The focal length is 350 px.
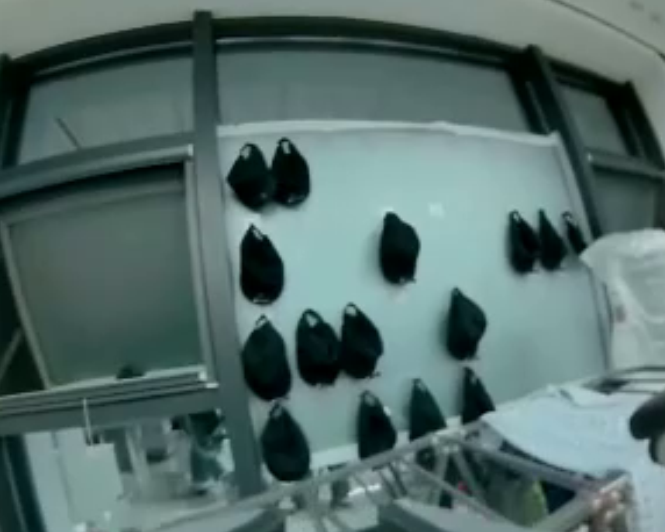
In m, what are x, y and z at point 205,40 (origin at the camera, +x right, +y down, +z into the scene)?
(-0.484, -0.902, 1.266)

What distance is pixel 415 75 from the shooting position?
1653 millimetres

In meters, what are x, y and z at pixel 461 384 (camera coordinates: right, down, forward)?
(0.477, 0.423, 1.193)

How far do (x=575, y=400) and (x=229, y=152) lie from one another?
4.316 ft

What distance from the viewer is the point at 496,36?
1660mm

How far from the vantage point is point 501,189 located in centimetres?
146.9

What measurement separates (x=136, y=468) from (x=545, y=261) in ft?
5.988

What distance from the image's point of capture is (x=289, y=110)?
4.768 ft

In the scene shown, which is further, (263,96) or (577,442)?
(263,96)

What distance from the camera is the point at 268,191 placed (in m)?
1.182

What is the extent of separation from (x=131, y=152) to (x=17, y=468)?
1197 mm

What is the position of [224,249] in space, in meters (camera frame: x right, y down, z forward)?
(-0.326, -0.055, 1.051)

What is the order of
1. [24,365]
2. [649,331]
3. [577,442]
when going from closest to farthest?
1. [577,442]
2. [649,331]
3. [24,365]

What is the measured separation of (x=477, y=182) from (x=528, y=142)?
0.441m

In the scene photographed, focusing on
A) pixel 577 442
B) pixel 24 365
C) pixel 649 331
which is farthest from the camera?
pixel 24 365

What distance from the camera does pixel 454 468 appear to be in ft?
2.259

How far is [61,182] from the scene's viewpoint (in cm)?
103.8

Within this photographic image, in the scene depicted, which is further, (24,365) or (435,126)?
(435,126)

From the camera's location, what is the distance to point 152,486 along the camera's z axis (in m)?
1.014

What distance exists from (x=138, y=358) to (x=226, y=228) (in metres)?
0.576

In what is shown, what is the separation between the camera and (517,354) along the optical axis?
1.272 meters

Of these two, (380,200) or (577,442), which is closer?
(577,442)

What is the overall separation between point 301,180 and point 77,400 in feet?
3.367
